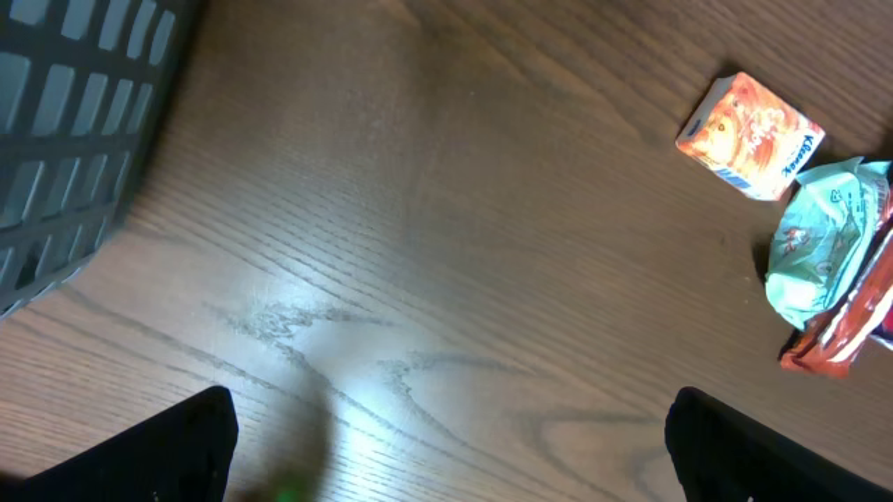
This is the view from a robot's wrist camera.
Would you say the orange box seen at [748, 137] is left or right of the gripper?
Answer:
Right
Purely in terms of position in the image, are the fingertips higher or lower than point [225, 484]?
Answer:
Higher
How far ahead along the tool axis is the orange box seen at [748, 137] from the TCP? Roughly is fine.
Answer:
Roughly 0.22 m
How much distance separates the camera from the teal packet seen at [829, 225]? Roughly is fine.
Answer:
Roughly 0.30 m
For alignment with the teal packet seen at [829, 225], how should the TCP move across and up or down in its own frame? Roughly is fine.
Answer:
Right by 0.25 m, down by 0.04 m
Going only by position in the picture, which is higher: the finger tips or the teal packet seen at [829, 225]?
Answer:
The teal packet seen at [829, 225]
